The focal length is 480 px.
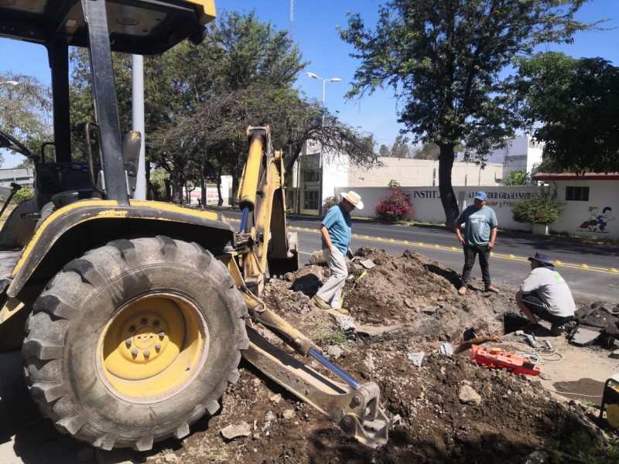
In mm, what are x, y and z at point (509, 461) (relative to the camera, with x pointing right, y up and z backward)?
(1300, -1491, -3107)

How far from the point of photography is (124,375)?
3.00m

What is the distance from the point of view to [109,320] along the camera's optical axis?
9.00 feet

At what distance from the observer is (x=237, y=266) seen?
397 centimetres

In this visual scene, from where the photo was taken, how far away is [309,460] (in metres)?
3.02

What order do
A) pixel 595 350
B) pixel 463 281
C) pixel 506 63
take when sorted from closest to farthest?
pixel 595 350 → pixel 463 281 → pixel 506 63

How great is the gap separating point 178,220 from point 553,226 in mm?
23277

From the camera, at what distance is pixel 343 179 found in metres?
39.1

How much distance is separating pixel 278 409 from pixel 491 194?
24.6 m

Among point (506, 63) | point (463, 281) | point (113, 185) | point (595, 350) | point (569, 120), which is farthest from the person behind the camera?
point (506, 63)

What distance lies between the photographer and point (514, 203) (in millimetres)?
24344

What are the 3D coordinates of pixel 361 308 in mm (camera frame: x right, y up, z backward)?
(710, -1037, -6504)

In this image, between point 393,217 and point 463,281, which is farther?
point 393,217

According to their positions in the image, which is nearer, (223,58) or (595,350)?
(595,350)

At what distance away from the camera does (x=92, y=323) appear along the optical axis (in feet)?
8.71

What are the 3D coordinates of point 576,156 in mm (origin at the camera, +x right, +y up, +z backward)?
(10143, 2862, -18141)

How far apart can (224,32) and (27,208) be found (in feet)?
96.7

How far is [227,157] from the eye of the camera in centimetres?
3328

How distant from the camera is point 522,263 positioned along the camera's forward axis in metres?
12.3

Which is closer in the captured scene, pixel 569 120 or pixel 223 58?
pixel 569 120

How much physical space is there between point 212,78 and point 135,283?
1171 inches

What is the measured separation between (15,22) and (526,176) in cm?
3359

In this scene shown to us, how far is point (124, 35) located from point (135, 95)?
121 inches
